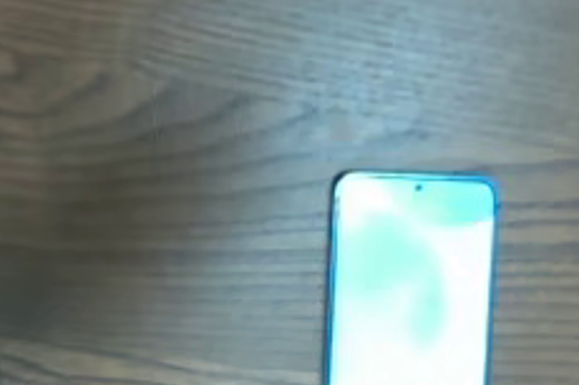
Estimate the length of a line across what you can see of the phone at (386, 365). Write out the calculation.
Real size ≈ 7.8 cm
Edges: (324, 363), (493, 370)
Size in pixels = √((493 - 324)² + (370 - 363)²) = 169 px
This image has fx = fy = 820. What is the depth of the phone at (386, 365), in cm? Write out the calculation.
Depth = focal length × real size / size in pixels = 820 × 7.8 / 169 = 37.8 cm
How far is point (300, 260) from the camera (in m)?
0.369
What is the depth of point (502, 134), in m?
0.381
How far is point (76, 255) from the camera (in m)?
0.356
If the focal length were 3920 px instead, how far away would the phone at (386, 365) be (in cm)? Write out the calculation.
Depth = focal length × real size / size in pixels = 3920 × 7.8 / 169 = 180.9 cm
